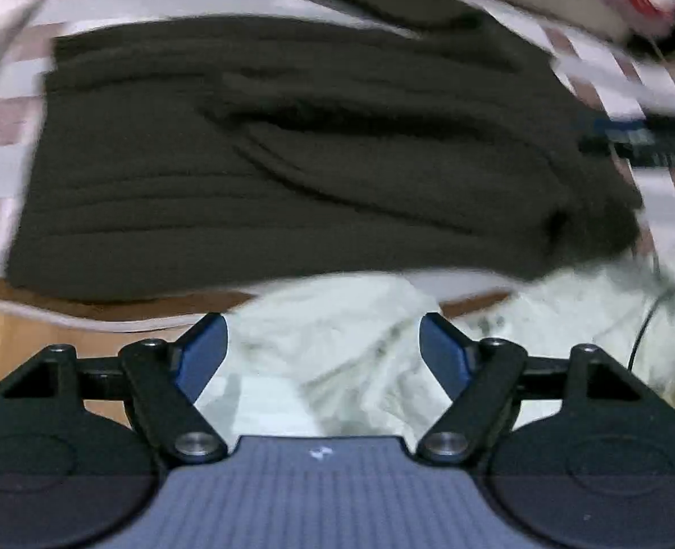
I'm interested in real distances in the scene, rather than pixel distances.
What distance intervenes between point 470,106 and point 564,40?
40.4 cm

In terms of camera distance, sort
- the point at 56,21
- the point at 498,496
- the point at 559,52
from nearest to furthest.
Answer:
the point at 498,496, the point at 56,21, the point at 559,52

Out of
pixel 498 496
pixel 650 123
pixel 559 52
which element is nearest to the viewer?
pixel 498 496

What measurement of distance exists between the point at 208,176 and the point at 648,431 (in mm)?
379

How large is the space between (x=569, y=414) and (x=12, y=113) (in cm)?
53.9

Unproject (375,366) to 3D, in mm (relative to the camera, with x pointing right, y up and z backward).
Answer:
(32, -77, -354)

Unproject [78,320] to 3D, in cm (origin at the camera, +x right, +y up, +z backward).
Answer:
(-22.1, -4.5, -32.1)

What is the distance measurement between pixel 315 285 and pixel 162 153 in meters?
0.191

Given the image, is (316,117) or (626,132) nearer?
(626,132)

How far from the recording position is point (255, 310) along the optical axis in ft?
1.143

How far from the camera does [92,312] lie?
1.068 ft

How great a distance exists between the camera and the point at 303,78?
1.417 feet

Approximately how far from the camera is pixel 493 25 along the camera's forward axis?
53.7 cm

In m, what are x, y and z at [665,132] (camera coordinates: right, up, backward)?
(0.303, 0.118, -0.291)

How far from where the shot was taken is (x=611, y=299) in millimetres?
441

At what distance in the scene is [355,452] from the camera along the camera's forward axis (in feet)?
0.209

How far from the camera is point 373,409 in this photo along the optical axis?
1.119 ft

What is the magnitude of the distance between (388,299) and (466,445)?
313 mm

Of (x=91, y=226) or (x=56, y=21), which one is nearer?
(x=91, y=226)

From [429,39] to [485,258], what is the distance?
310 millimetres

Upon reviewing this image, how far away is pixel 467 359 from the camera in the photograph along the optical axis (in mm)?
104

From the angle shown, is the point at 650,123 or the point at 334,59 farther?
the point at 334,59

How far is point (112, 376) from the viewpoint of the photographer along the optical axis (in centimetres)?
9.0
